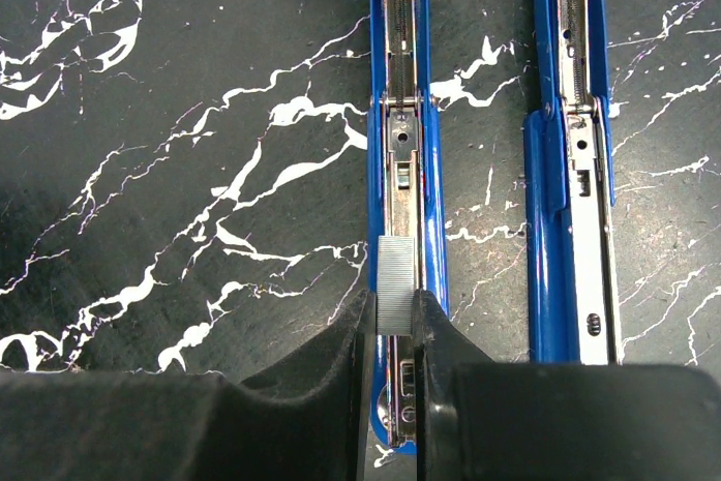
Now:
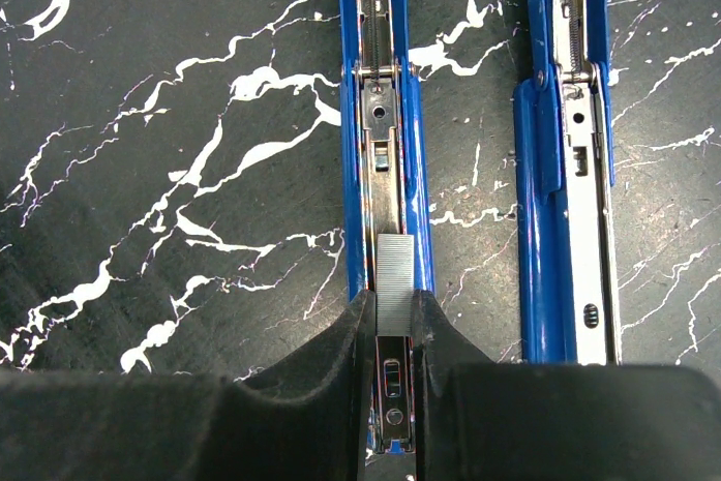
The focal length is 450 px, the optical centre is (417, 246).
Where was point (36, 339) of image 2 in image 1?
[84, 336]
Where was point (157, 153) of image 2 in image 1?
[202, 171]
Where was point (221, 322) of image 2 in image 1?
[252, 325]
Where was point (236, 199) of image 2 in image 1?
[270, 213]
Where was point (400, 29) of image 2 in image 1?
[423, 65]
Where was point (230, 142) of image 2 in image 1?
[267, 162]
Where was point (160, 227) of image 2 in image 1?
[201, 236]
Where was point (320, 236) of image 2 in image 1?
[345, 248]
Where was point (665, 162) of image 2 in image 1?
[664, 187]
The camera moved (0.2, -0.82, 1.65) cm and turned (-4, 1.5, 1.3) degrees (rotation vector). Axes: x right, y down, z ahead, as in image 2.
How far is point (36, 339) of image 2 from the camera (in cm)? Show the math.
Same point in image 1: (84, 336)
Lens distortion: small
Corrected for the turn = (84, 336) rotated by (4, -1.5, -1.3) degrees = (71, 313)
Disparity in x = 71 - 36 = 35 px
Pixels from centre = 71 - 417 = -346 px
Depth = (focal length * move right - pixels from centre * move ahead) / disparity = (450 * 0.2 - (-346) * 1.65) / 35 = (90 - (-570.9)) / 35 = 660.9 / 35 = 18.9 cm
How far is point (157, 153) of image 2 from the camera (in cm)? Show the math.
Same point in image 1: (202, 171)
Lens distortion: small
Corrected for the turn = (202, 171) rotated by (4, -1.5, -1.3) degrees = (182, 142)
Disparity in x = 182 - 157 = 25 px
Pixels from centre = 182 - 417 = -235 px
Depth = (focal length * move right - pixels from centre * move ahead) / disparity = (450 * 0.2 - (-235) * 1.65) / 25 = (90 - (-387.75)) / 25 = 477.75 / 25 = 19.1 cm
